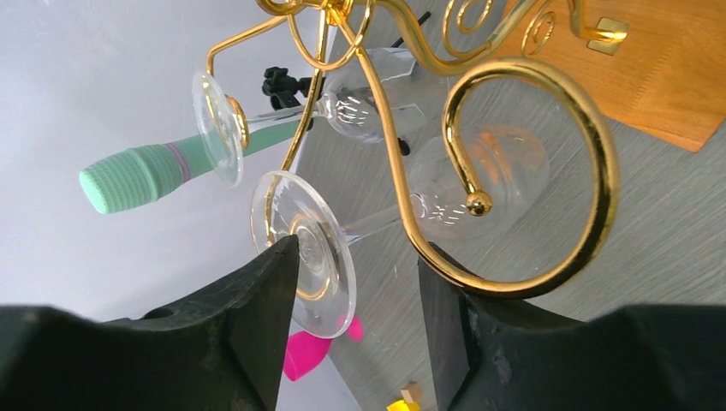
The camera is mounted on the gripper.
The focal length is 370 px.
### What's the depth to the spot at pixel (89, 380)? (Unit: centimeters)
Around 4.2 cm.

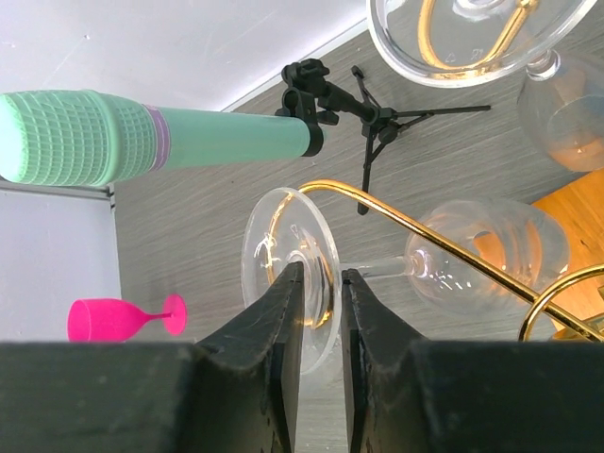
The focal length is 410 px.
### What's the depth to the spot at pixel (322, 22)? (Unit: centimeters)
Around 54.8 cm.

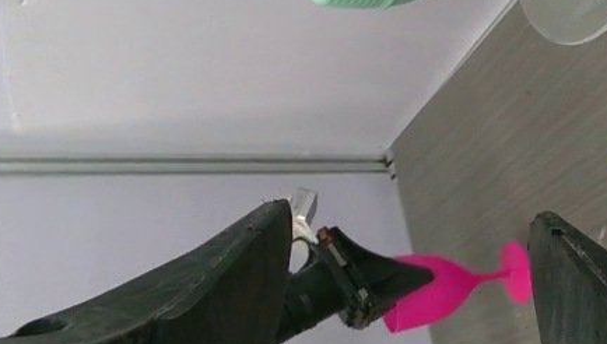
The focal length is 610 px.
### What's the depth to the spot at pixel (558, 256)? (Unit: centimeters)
Around 11.0 cm.

